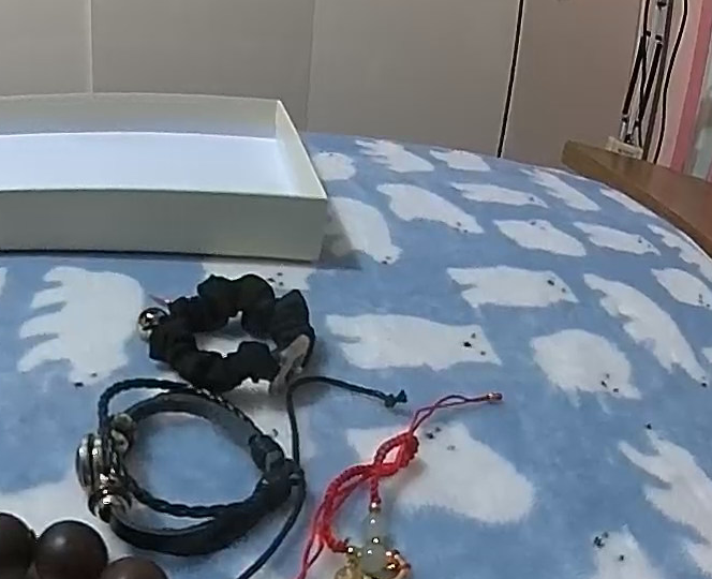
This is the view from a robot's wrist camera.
In this image, is the tray seen at 41,229 over 10 centimetres away from the camera? Return a boolean. -> True
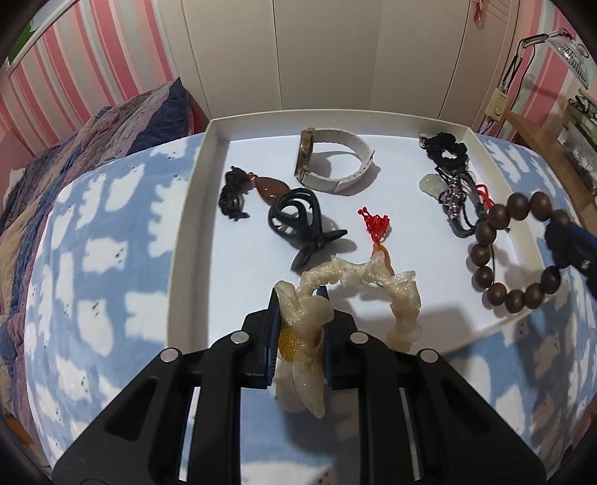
In this image, is the point at 301,89 over 60 centimetres away from the camera? Return a boolean. -> True
